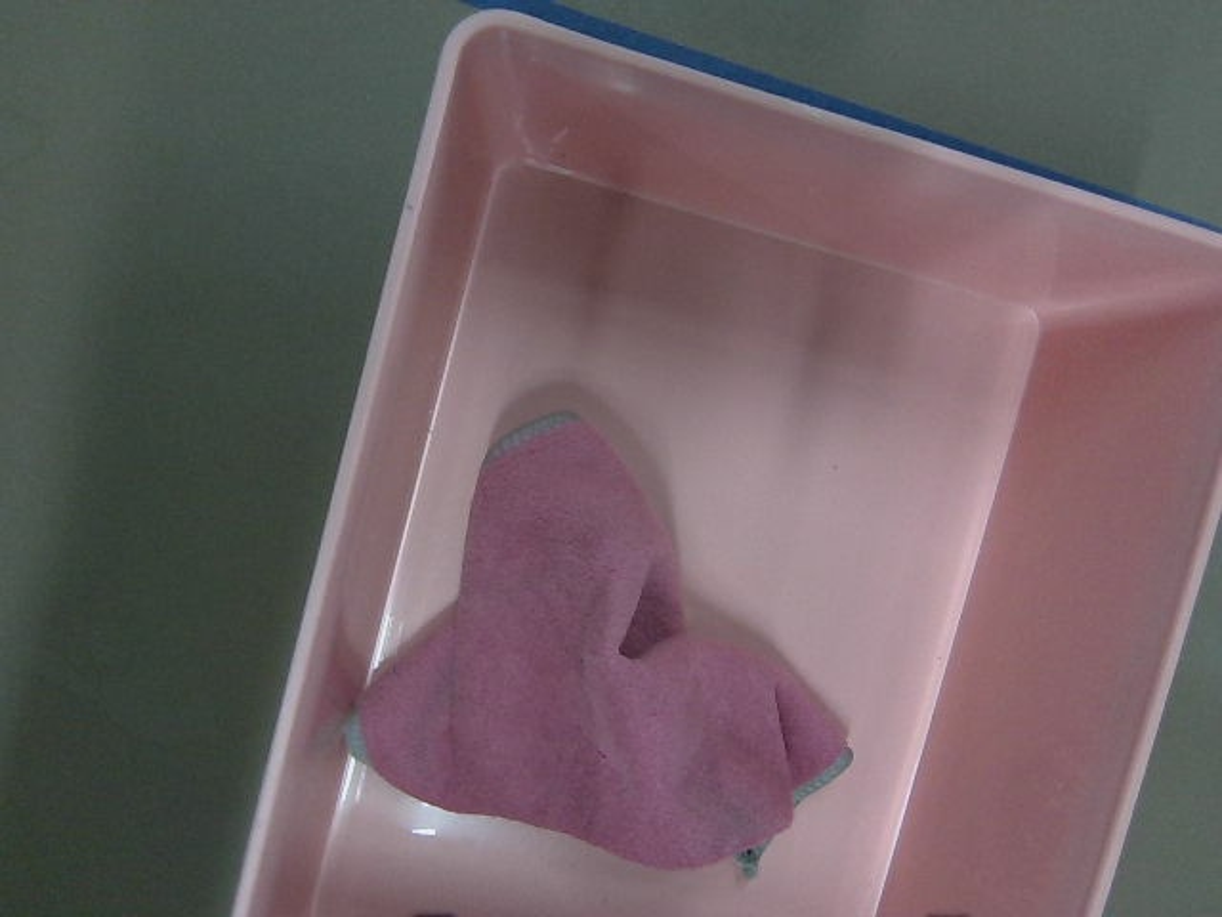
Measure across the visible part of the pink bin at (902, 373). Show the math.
True size ≈ 24.5 cm
Edge pixels: (344, 456), (1175, 662)
Size in the image = √((1175 - 344)² + (662 - 456)²) = 856 px
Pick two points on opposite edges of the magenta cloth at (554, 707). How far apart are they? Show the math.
True size ≈ 11.1 cm
Edge pixels: (438, 803), (681, 603)
Size in the image = √((681 - 438)² + (803 - 603)²) = 315 px
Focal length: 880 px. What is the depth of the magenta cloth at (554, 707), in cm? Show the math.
Depth = focal length × true size / size in the image = 880 × 11.1 / 315 = 31.0 cm
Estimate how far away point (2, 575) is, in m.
0.322
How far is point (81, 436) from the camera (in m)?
0.321
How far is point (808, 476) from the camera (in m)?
0.345
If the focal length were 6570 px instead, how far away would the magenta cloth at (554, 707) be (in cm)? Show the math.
Depth = focal length × true size / size in the image = 6570 × 11.1 / 315 = 231.5 cm
